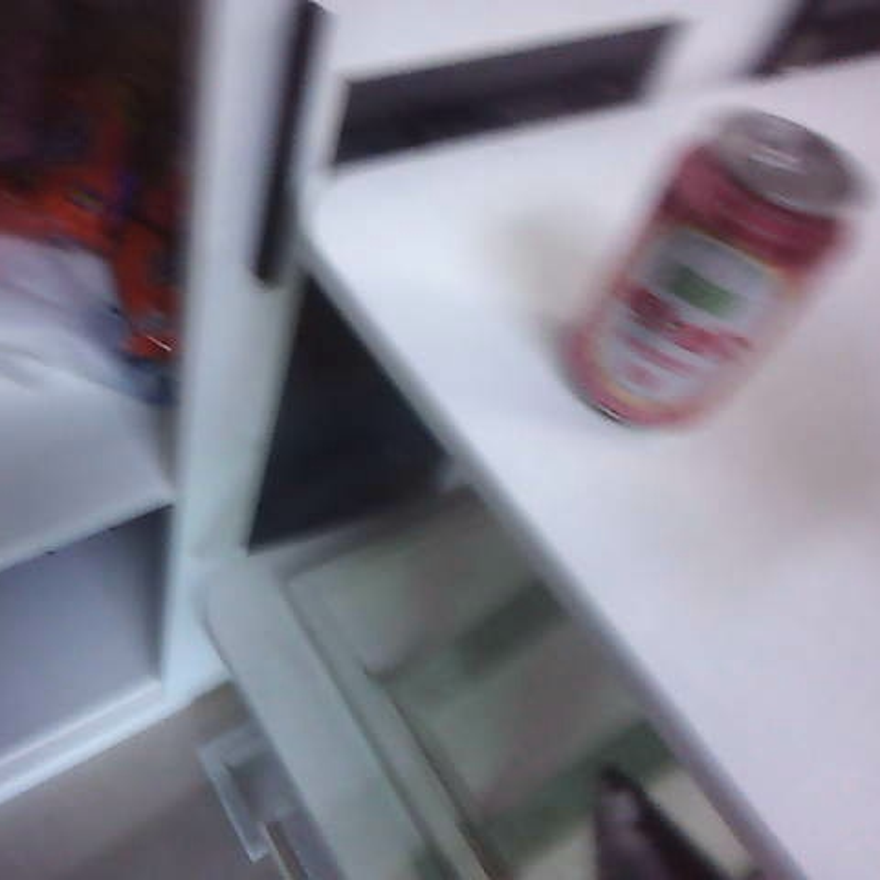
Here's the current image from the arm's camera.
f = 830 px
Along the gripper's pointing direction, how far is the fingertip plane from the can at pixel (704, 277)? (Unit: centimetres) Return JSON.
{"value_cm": 21.8}
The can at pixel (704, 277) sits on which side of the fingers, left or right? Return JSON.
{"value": "right"}
